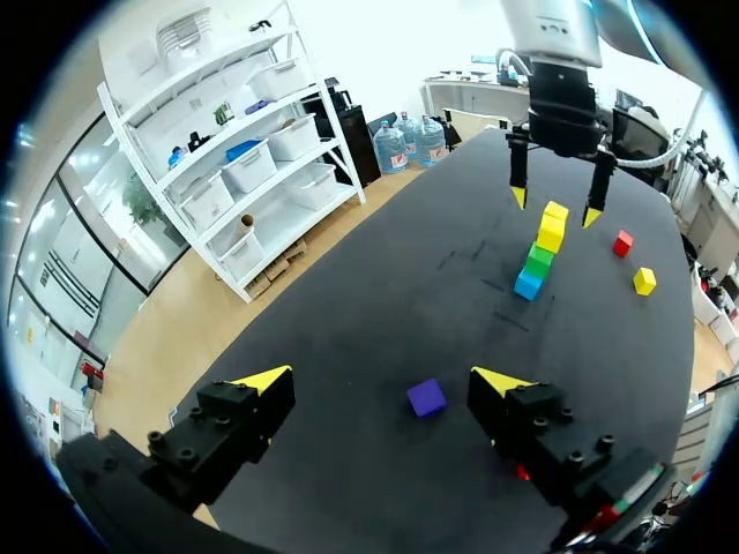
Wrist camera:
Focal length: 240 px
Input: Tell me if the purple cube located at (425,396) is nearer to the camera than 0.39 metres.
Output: Yes
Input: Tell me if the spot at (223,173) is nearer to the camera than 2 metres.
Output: Yes
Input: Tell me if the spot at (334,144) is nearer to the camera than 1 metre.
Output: No
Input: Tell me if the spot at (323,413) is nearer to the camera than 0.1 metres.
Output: No
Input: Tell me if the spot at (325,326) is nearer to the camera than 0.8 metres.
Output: Yes
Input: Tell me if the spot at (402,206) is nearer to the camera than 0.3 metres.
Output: No
